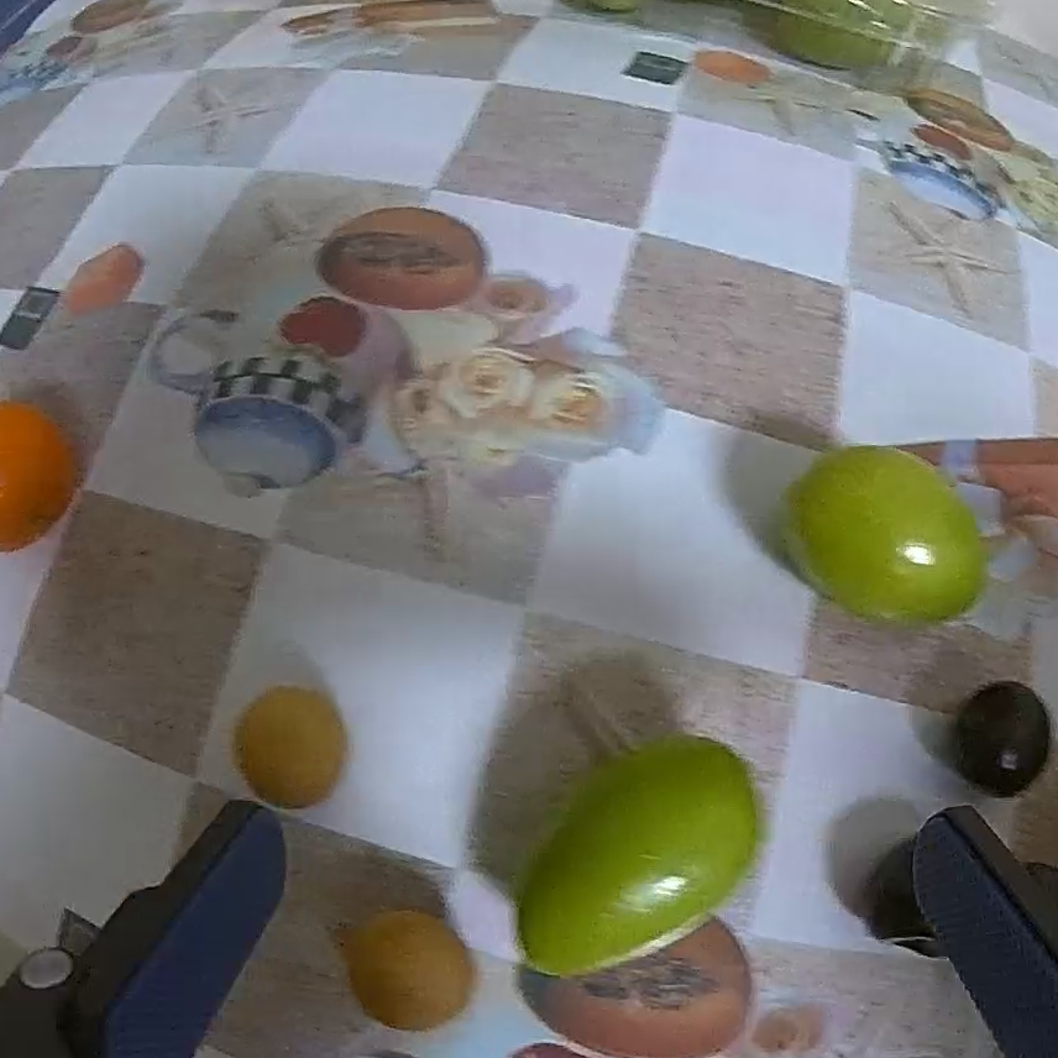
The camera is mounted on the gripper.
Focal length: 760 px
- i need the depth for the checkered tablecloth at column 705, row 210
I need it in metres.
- 0.216 metres
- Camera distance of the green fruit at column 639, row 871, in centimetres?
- 12.8 centimetres
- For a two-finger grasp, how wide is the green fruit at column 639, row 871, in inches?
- 1.9 inches
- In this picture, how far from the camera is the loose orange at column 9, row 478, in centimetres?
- 14.6 centimetres
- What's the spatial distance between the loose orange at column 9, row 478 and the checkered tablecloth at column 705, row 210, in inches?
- 8.4 inches
